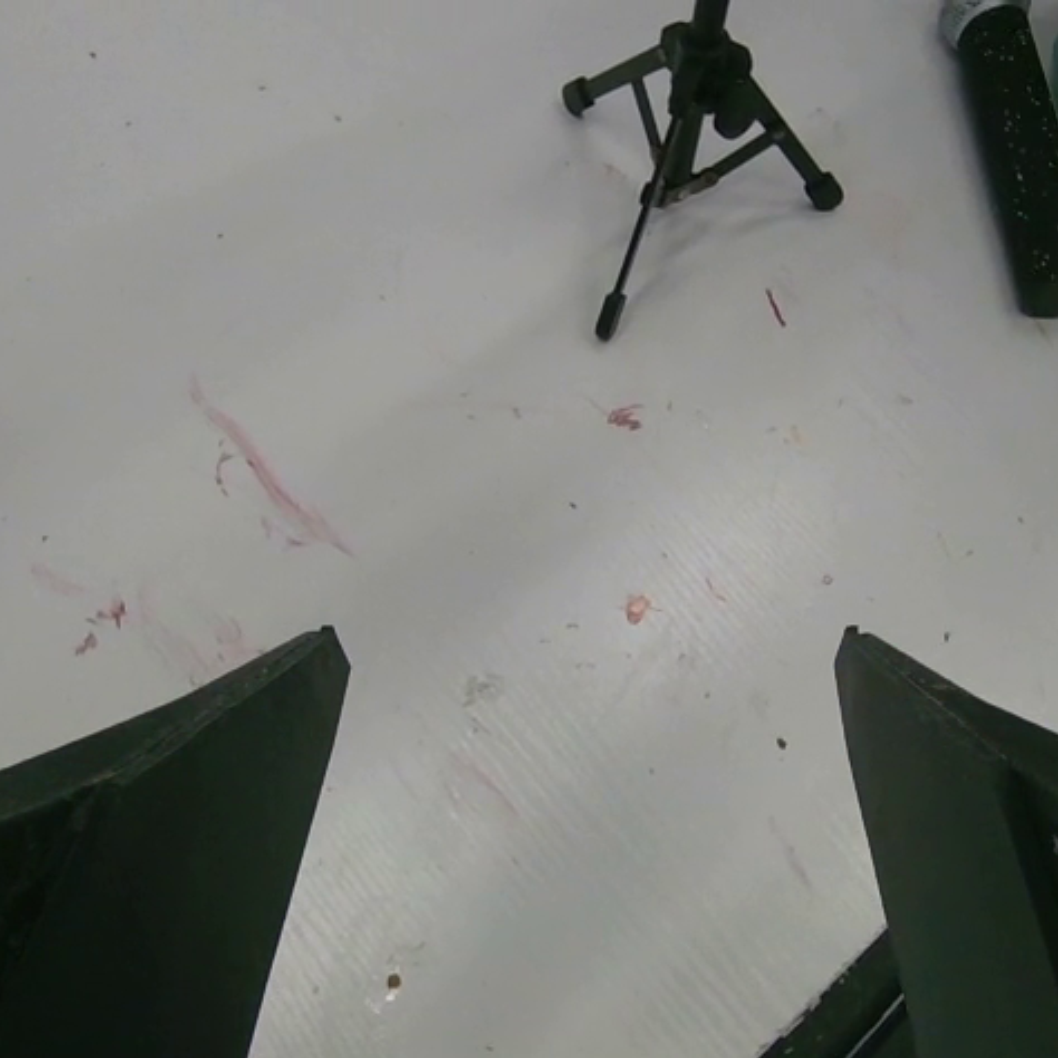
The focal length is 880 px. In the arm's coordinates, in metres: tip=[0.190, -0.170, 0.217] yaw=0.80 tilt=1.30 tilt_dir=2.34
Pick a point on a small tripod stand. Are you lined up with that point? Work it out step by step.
Small tripod stand: at (713, 83)
Where the gripper would land if it went straight down: (555, 815)
Gap right in the picture: about 0.055 m
Gap up in the picture: about 0.288 m
Picture right, in the arm's axes = (cos(yaw), sin(yaw)) = (cos(0.80), sin(0.80)) = (0.697, 0.717)
Picture up, in the arm's axes = (-sin(yaw), cos(yaw)) = (-0.717, 0.697)
Move = gap right * picture right + gap up * picture up = 0.055 * (0.697, 0.717) + 0.288 * (-0.717, 0.697) = (-0.168, 0.240) m
Goal = tip + move = (0.190, -0.170) + (-0.168, 0.240) = (0.022, 0.070) m
Distance to move = sqrt((-0.168)^2 + 0.240^2) = 0.293 m
Lined up (within 0.02 m)? 0.293 >= 0.02, so no
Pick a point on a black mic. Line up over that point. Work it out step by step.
Black mic: at (1034, 195)
Where the gripper would land if it went straight down: (555, 815)
Gap right in the picture: about 0.234 m
Gap up in the picture: about 0.301 m
Picture right, in the arm's axes = (cos(yaw), sin(yaw)) = (cos(0.80), sin(0.80)) = (0.697, 0.717)
Picture up, in the arm's axes = (-sin(yaw), cos(yaw)) = (-0.717, 0.697)
Move = gap right * picture right + gap up * picture up = 0.234 * (0.697, 0.717) + 0.301 * (-0.717, 0.697) = (-0.053, 0.378) m
Goal = tip + move = (0.190, -0.170) + (-0.053, 0.378) = (0.137, 0.208) m
Distance to move = sqrt((-0.053)^2 + 0.378^2) = 0.382 m
Lined up already (within 0.02 m)? 0.382 >= 0.02, so no
